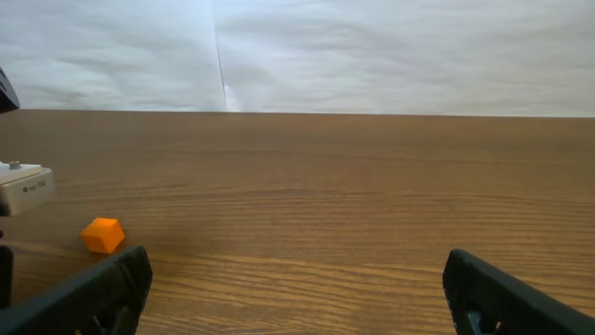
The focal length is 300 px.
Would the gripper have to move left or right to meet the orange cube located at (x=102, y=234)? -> Left
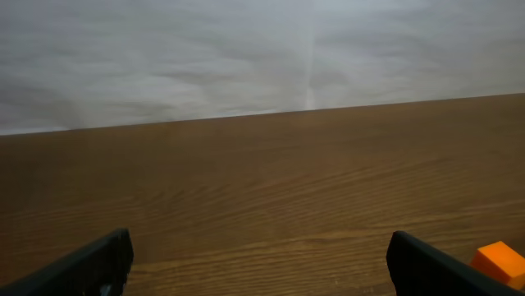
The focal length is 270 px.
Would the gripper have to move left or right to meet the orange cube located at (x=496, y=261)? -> Right
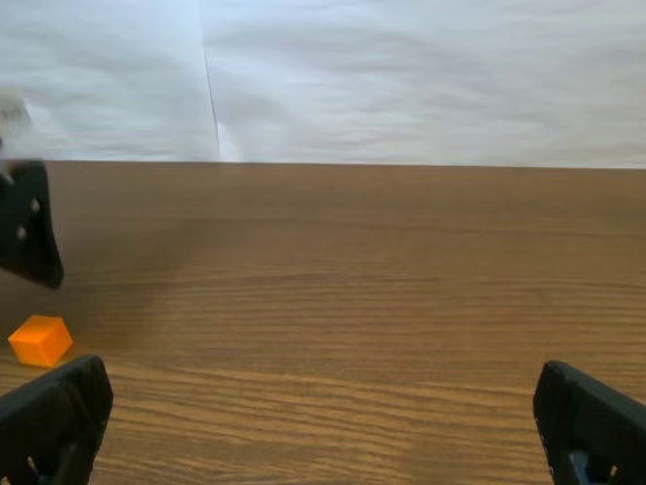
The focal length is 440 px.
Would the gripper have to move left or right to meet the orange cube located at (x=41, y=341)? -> Left
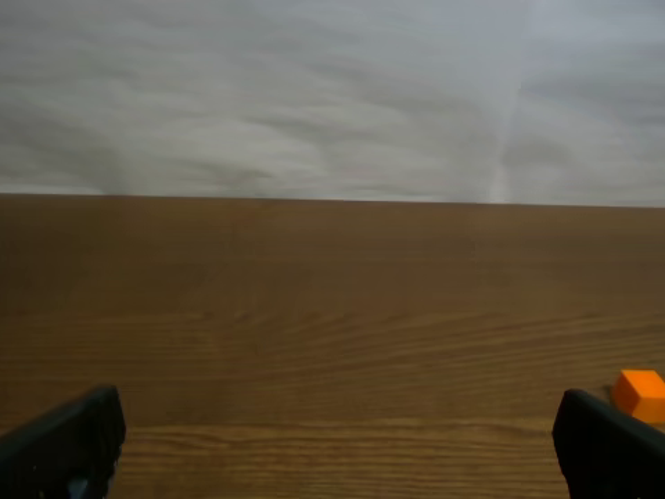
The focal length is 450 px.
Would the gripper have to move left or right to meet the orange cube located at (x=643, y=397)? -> Right
